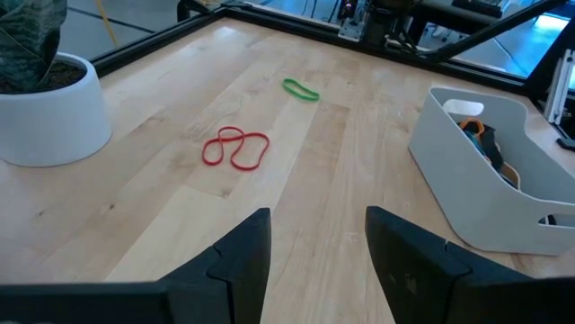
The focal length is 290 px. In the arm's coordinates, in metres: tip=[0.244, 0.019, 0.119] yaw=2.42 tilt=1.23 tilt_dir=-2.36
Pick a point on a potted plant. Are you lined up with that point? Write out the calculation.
Potted plant: at (55, 122)
Spot straight below the gripper: below the image
Offset right in the image ≈ -0.202 m
Offset up in the image ≈ 0.142 m
Image right, in the arm's axes = (cos(yaw), sin(yaw)) = (cos(2.42), sin(2.42)) = (-0.751, 0.661)
Image up, in the arm's axes = (-sin(yaw), cos(yaw)) = (-0.661, -0.751)
Move = offset right × image right + offset up × image up = -0.202 × (-0.751, 0.661) + 0.142 × (-0.661, -0.751) = (0.058, -0.240) m
New position = tip + move = (0.244, 0.019) + (0.058, -0.240) = (0.302, -0.221) m
Length of the move = √(0.058² + (-0.240)²) = 0.247 m
Lined up (within 0.02 m)? 0.247 ≥ 0.02, so no
